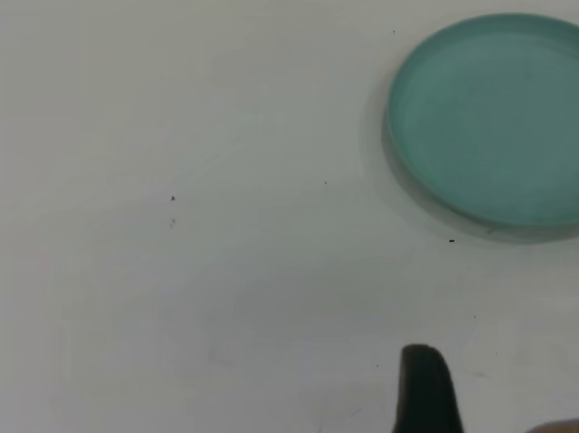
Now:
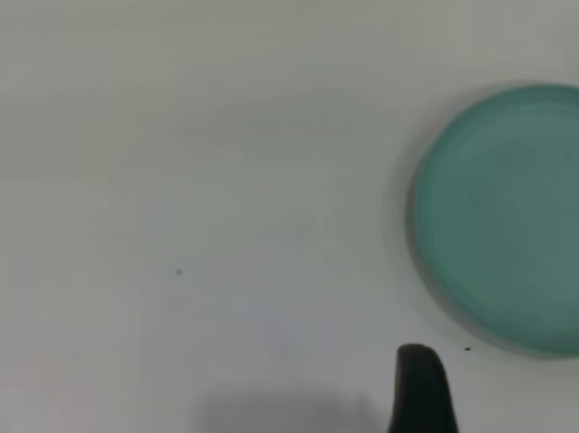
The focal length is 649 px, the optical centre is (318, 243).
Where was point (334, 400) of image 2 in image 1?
[327, 299]
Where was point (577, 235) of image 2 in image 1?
[544, 133]
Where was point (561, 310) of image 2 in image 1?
[539, 197]
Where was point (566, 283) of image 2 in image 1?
[541, 174]
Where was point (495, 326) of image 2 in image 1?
[476, 214]
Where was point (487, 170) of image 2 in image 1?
[452, 91]
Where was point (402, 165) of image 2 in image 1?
[373, 96]
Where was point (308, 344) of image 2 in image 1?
[298, 252]
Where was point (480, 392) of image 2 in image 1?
[470, 277]
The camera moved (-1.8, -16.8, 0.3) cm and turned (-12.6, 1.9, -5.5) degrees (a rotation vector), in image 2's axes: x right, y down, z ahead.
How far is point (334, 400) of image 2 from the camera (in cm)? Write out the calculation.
Same point in image 1: (327, 299)
Lens distortion: small
Corrected for the turn = (327, 299) rotated by (12.6, -1.9, 5.5) degrees = (307, 155)
Shift in y = 155 - 400 = -245 px
Pixels from centre = 155 - 243 = -88 px
Depth = (focal length * move down - pixels from centre * move ahead) / shift = (649 * (-16.8) - (-88) * 0.3) / (-245) = (-10903.2 - (-26.4)) / (-245) = -10876.8 / (-245) = 44.4 cm
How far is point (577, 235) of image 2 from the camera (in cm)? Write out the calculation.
Same point in image 1: (544, 133)
Lens distortion: small
Corrected for the turn = (544, 133) rotated by (12.6, -1.9, 5.5) degrees = (550, 3)
Shift in y = 3 - 235 = -232 px
Pixels from centre = 3 - 243 = -240 px
Depth = (focal length * move down - pixels from centre * move ahead) / shift = (649 * (-16.8) - (-240) * 0.3) / (-232) = (-10903.2 - (-72)) / (-232) = -10831.2 / (-232) = 46.7 cm
